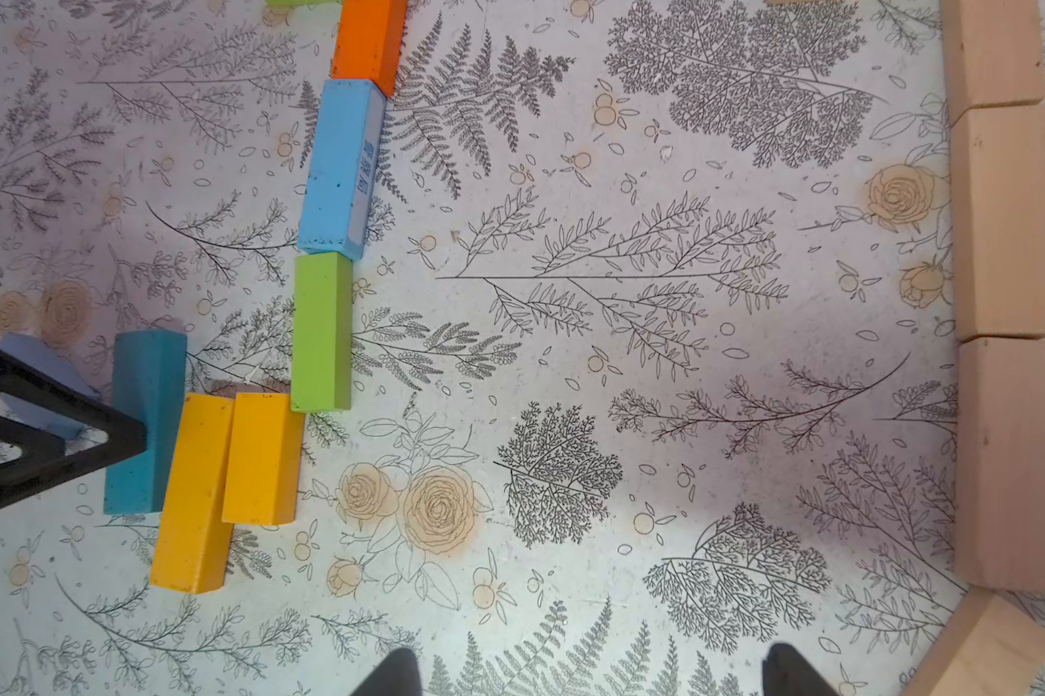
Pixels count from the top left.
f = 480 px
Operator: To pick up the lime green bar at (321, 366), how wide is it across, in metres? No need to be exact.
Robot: 0.03 m
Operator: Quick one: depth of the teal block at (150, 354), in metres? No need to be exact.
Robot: 0.25 m
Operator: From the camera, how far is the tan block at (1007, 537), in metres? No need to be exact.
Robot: 0.18 m
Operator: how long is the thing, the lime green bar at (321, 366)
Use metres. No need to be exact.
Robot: 0.08 m
